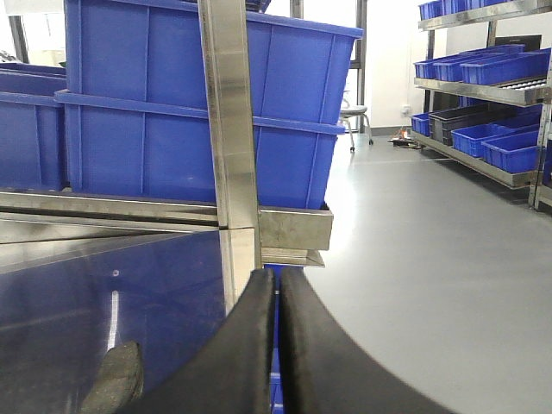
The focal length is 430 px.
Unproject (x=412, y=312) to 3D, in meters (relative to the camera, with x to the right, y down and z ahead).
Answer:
(0.632, 0.557, 1.982)

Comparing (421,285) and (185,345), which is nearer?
(185,345)

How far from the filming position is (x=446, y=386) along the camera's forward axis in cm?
154.0

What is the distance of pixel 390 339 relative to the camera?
5.929ft

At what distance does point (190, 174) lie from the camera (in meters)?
0.739

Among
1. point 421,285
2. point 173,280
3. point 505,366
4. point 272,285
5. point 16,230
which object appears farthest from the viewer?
point 421,285

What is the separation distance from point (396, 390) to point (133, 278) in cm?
51.5

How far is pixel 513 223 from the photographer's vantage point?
9.374 feet

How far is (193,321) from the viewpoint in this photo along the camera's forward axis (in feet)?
1.421

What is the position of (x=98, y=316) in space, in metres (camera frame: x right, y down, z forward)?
(-0.185, 0.130, 0.449)

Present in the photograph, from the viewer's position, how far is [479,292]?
83.08 inches

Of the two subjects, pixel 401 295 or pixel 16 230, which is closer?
pixel 16 230

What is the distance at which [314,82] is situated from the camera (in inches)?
28.14

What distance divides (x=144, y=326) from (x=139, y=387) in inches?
3.58

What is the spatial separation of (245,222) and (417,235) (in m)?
2.303

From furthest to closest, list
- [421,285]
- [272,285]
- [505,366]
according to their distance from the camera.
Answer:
[421,285] > [505,366] > [272,285]

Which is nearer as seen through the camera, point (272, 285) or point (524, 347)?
point (272, 285)

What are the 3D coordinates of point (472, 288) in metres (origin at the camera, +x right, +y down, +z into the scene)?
(0.984, 0.483, 2.155)

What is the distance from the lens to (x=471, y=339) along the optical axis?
178.5 cm

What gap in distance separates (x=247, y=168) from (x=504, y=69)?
3341 millimetres

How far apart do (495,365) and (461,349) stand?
130 millimetres

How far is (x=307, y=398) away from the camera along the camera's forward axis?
62mm

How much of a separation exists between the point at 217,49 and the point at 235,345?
562 mm
